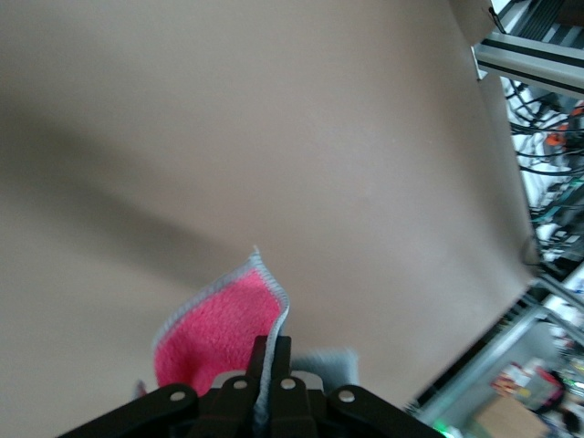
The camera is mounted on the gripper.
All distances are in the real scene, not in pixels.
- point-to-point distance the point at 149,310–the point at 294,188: 0.262 meters
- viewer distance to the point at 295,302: 0.649 meters
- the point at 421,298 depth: 0.931 meters
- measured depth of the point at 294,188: 0.495 meters
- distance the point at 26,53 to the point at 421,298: 0.915 meters
